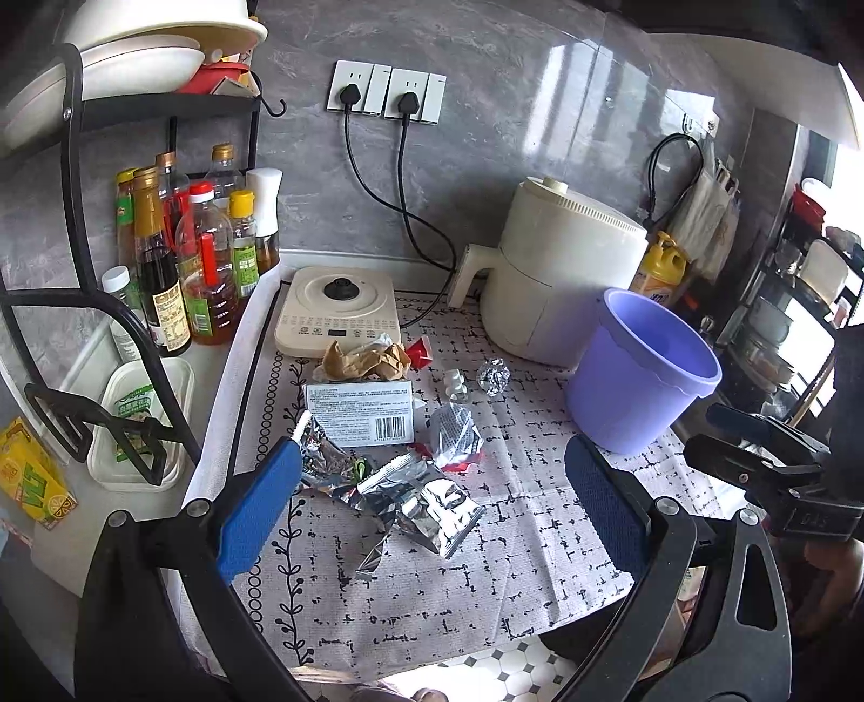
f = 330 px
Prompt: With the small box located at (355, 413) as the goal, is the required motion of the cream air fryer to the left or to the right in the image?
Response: Left

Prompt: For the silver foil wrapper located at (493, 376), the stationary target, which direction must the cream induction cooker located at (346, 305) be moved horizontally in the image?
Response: Right

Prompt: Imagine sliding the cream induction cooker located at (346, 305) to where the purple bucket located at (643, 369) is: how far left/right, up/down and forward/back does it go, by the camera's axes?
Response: Right: 35.1 cm, down: 8.4 cm, back: 17.9 cm

